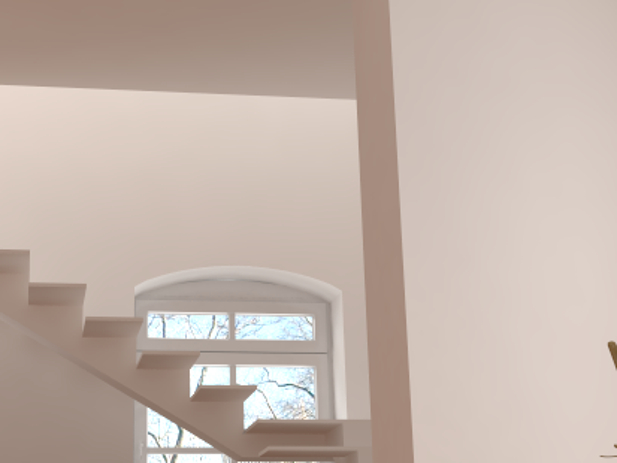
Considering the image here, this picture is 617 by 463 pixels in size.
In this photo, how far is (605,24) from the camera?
4642mm

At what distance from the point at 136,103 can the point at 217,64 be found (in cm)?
169

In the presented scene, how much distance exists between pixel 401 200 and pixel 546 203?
491mm

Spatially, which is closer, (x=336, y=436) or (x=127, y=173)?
(x=336, y=436)

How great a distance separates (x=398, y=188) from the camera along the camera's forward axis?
4332 millimetres

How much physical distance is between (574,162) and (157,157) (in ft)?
14.1

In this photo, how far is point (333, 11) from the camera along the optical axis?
6.27m

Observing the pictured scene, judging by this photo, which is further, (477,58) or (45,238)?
(45,238)

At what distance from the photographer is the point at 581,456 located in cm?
419

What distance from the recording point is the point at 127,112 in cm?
839

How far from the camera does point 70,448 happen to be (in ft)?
25.4

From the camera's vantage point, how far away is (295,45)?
6.64 metres

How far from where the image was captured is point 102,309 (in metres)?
8.01

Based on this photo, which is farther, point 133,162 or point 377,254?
point 133,162

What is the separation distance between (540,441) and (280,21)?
287cm

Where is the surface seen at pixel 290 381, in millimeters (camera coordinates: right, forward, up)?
(-142, 10278, -1158)

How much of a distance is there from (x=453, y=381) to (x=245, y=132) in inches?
179

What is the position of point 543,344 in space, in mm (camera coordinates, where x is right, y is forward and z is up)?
(743, 4269, -357)

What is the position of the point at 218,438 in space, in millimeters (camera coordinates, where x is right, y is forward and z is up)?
(-493, 7267, -1131)

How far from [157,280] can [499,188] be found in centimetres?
417

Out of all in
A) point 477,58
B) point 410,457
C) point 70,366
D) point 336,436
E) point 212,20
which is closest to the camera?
point 410,457

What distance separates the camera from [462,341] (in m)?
4.22

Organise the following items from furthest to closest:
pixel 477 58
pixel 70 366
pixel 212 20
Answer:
pixel 70 366
pixel 212 20
pixel 477 58
